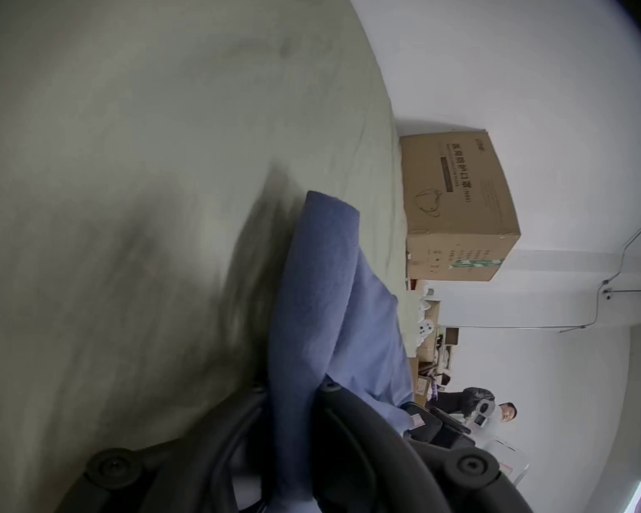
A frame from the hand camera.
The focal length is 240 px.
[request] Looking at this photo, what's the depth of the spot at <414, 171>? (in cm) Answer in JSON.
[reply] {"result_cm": 101.6}
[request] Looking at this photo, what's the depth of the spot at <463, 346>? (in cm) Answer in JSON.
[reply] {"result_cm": 269.0}
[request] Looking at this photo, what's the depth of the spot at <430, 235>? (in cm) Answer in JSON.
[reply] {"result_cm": 88.2}
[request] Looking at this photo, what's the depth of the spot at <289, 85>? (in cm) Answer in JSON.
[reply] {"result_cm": 11.8}
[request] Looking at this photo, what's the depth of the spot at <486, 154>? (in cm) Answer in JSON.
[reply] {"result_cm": 91.0}
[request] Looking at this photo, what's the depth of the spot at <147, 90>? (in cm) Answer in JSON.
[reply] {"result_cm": 4.5}
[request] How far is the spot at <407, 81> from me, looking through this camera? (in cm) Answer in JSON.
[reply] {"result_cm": 83.4}
